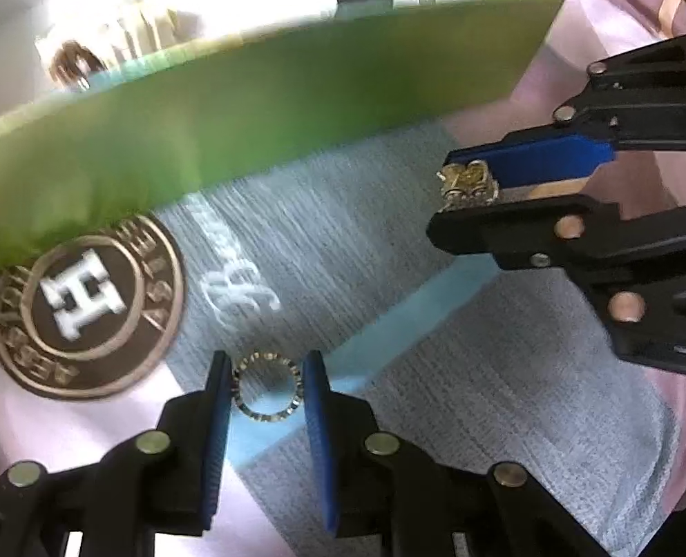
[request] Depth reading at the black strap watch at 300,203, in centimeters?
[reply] I don't see the black strap watch anywhere in the frame.
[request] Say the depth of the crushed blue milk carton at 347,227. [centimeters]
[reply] I'd need a view that shows the crushed blue milk carton, and this one doesn't.
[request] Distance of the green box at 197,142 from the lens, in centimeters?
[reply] 12.9 cm
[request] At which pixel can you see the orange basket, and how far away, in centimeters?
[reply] There isn't an orange basket in this view.
